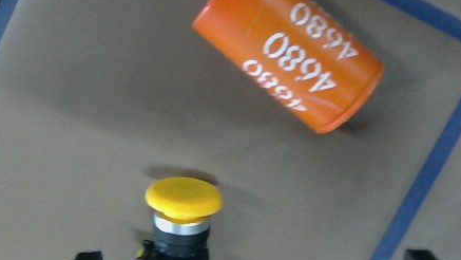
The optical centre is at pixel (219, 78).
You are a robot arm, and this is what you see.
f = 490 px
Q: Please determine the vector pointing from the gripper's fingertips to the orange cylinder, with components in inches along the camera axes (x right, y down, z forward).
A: (0.6, -3.0, 1.9)
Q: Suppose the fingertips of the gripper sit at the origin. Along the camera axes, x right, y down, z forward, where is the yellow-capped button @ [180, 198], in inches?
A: (-1.2, 0.0, 3.0)
